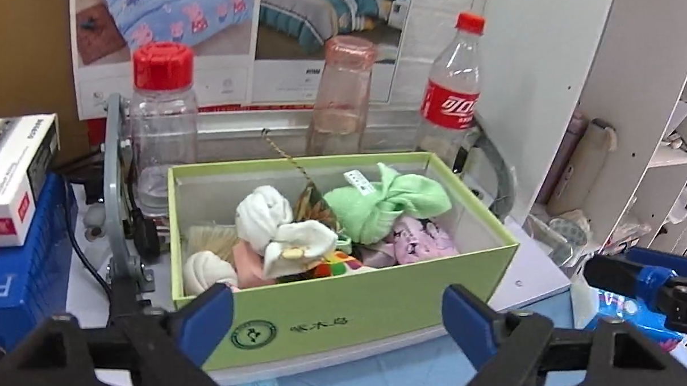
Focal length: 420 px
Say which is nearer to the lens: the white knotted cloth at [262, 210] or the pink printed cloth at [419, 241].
The white knotted cloth is closer.
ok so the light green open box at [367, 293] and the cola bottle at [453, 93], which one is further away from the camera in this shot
It would be the cola bottle.
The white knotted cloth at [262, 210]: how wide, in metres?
That'd be about 0.048 m.
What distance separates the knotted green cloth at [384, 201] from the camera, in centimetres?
Somewhere near 39.0 cm.
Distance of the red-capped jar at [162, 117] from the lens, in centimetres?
Its depth is about 34.5 cm.
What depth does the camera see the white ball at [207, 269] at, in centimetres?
Approximately 30.5 cm.
